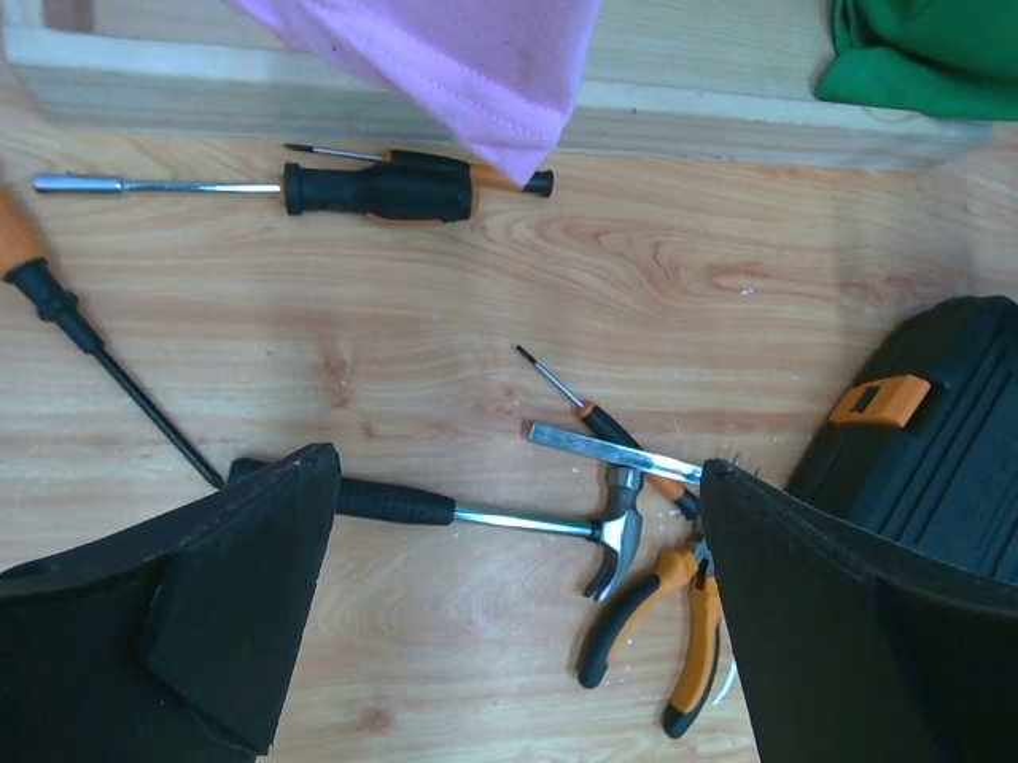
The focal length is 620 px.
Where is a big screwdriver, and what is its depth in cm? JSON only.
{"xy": [23, 250], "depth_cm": 25.3}
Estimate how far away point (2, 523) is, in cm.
25.8
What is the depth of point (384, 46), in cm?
14.1
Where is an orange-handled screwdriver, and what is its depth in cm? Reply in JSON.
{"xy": [592, 414], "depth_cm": 34.7}
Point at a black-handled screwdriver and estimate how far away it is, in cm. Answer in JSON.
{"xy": [384, 191], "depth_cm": 30.1}
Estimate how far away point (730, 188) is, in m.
0.408
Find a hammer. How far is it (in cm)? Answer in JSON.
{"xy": [387, 501], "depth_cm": 29.8}
